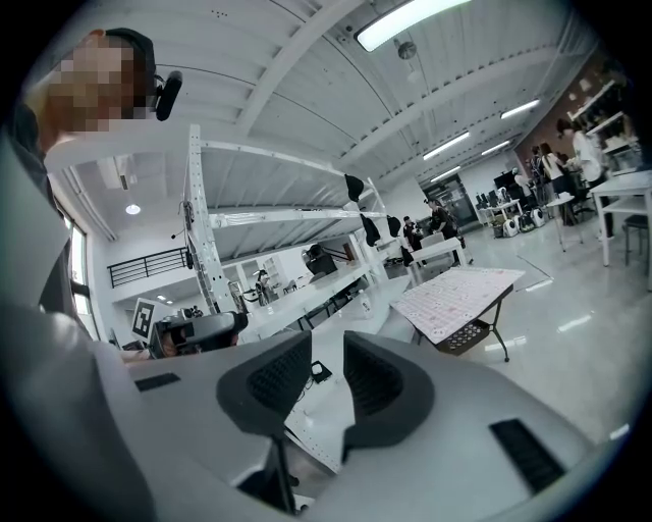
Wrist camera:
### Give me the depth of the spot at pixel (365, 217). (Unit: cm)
Approximately 127.3 cm.

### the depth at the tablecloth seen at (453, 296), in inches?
Its depth is about 30.8 in.

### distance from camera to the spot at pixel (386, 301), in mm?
About 1305 mm from the camera.

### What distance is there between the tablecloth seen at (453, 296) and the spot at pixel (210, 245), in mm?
Best guess: 1254 mm.

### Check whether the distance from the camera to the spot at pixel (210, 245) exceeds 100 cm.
nope

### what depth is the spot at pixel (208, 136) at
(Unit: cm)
Roughly 103.9 cm from the viewpoint.

